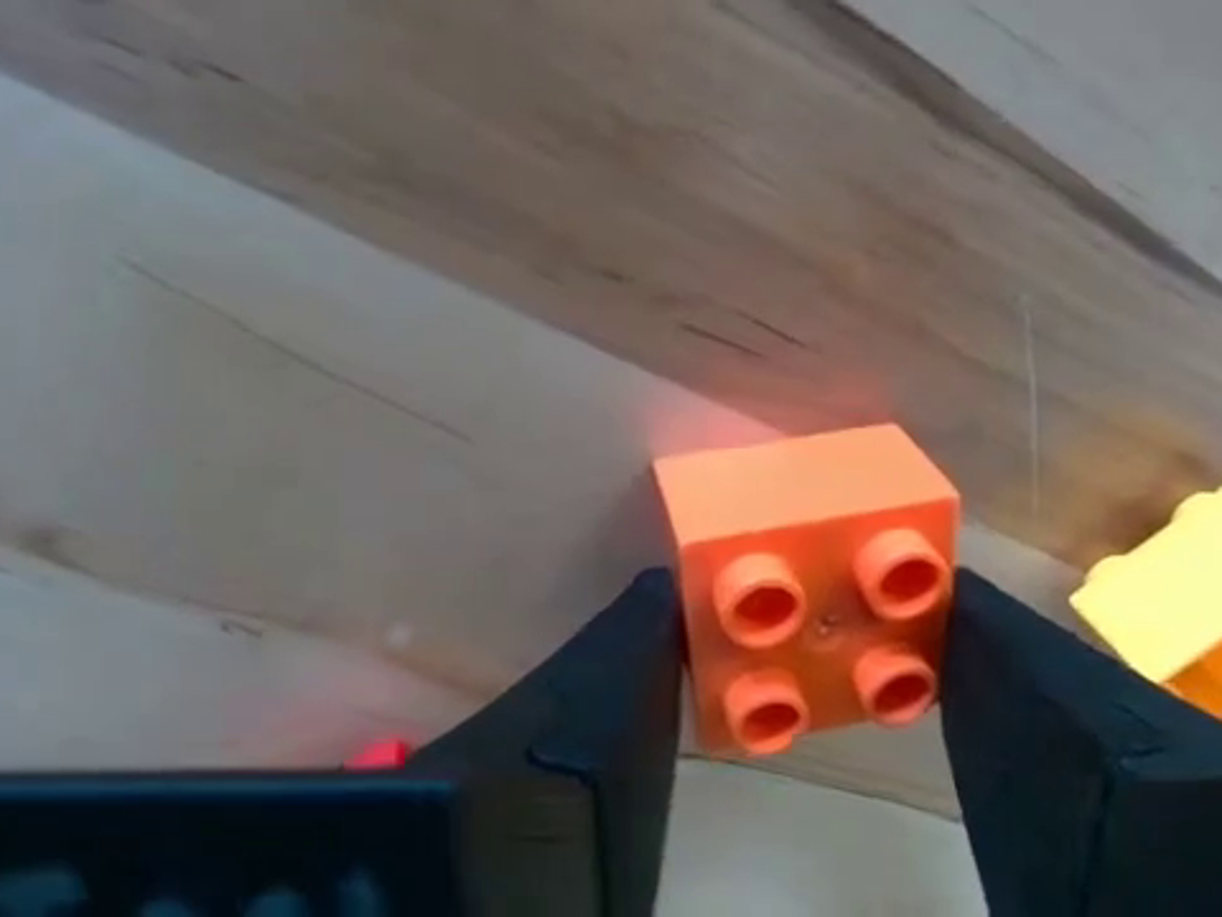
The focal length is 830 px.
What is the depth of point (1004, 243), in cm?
10.0
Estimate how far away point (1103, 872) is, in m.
0.06
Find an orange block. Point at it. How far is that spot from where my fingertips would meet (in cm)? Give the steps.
Where the fingertips would meet: at (807, 601), depth ≈ 10.9 cm
Orange block: at (815, 518), depth ≈ 8.9 cm
Forward = object depth − fingertip depth = 8.9 − 10.9 = -2.0 cm
Right of the fingertips ≈ -0.1 cm
Down from the fingertips ≈ -1.2 cm
Straight-line distance = √(forward² + right² + down²) = √((-2.0)² + (-0.1)² + (-1.2)²) = 2.3 cm
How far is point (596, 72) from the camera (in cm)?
8.1
